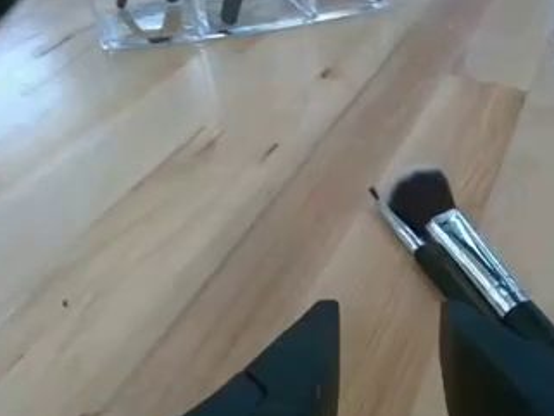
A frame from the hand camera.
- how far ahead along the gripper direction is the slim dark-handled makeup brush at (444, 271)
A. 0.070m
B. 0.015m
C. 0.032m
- A
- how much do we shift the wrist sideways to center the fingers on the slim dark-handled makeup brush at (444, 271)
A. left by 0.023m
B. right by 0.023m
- B
